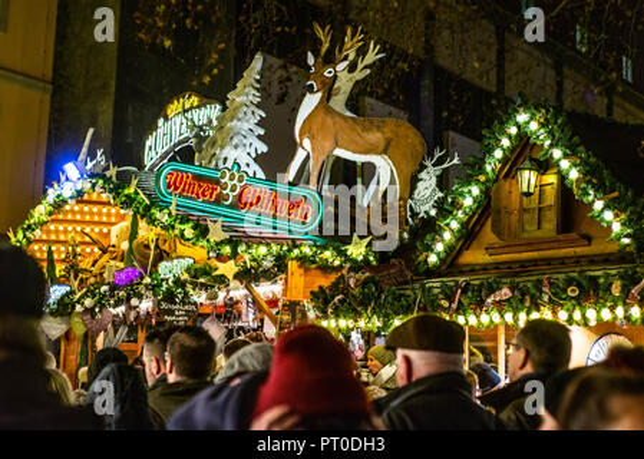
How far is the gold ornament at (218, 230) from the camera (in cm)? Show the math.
Edges: (217, 219), (217, 241)
Physical span: about 29.5 cm
Apparent span = 241 - 219 = 22 px
Focal length: about 760 px
Distance = focal length * physical span / apparent span = 760 * 29.5 / 22 = 1019.1 cm
